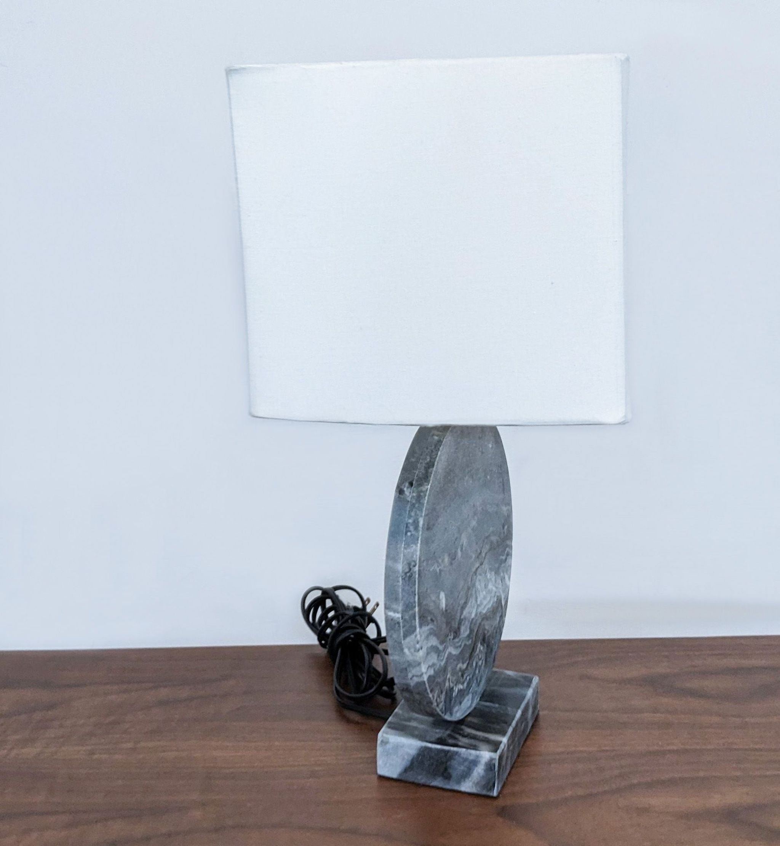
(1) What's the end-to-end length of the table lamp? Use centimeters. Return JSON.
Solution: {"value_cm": 46.8}
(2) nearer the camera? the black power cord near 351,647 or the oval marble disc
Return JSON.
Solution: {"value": "oval marble disc"}
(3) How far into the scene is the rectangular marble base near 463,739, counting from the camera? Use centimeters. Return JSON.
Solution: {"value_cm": 110.3}
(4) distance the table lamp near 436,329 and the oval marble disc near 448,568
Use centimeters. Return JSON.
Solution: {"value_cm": 21.1}
